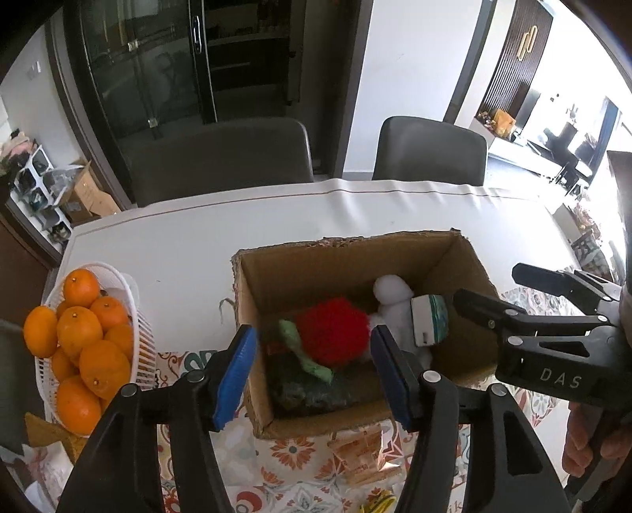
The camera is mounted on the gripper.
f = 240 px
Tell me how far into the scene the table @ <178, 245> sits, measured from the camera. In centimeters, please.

Estimated at 37.1 cm.

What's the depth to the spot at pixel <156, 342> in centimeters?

The spot at pixel <156, 342> sits about 28.7 cm away.

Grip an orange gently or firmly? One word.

Gently

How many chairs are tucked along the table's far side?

There are two chairs along the far side.

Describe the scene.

A gripper reaches over a table with an open cardboard box holding a few soft or small items, including something red and something white. A white basket of oranges sits to the left, and dark chairs stand behind the table. The background shows a home interior with a glass-doored area and a bright room.

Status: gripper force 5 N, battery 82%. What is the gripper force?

5 N

